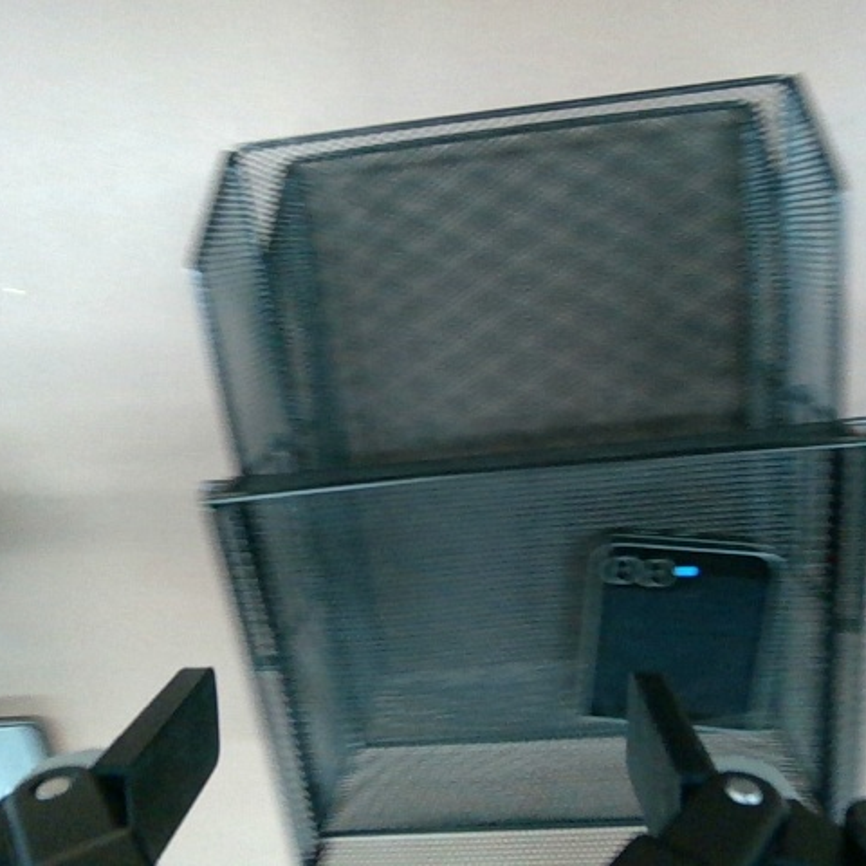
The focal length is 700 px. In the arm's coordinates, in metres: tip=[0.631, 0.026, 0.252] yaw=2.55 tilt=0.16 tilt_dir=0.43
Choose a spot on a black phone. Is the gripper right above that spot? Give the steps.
Black phone: at (677, 608)
Where the gripper would land: (488, 429)
Gap right in the image ~ 0.083 m
Gap up in the image ~ -0.037 m
Image right, in the arm's axes = (cos(yaw), sin(yaw)) = (cos(2.55), sin(2.55)) = (-0.830, 0.558)
Image up, in the arm's axes = (-sin(yaw), cos(yaw)) = (-0.558, -0.830)
Move = gap right * image right + gap up * image up = 0.083 * (-0.830, 0.558) + (-0.037) * (-0.558, -0.830) = (-0.048, 0.077) m
New position = tip + move = (0.631, 0.026) + (-0.048, 0.077) = (0.583, 0.103) m
Length of the move = sqrt((-0.048)**2 + 0.077**2) = 0.091 m
Lined up (within 0.02 m)? 0.091 >= 0.02, so no
